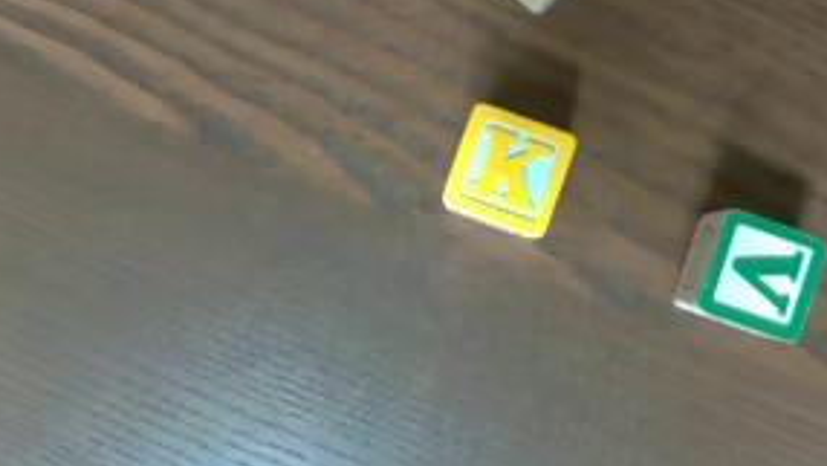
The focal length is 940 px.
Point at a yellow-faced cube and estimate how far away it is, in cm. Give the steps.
Position in the image: (516, 151)
Edge pixels: (490, 225), (528, 119)
Apparent size = √((528 − 490)² + (225 − 119)²) = 113 px
Actual size ≈ 3.1 cm
Distance = focal length × actual size ÷ apparent size = 940 × 3.1 ÷ 113 = 25.8 cm
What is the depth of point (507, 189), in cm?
26.0
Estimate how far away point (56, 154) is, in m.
0.29
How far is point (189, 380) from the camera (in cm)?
28.8
